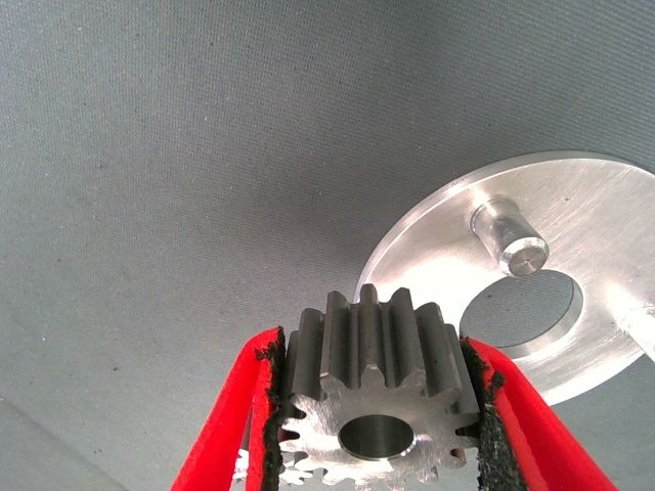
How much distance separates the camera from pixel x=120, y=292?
150 mm

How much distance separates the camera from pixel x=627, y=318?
160 mm

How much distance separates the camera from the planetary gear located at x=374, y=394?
73 mm

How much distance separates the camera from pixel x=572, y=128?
125 mm

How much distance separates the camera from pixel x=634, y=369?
191 mm

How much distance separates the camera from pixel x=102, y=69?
108 mm

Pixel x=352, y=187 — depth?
132 mm

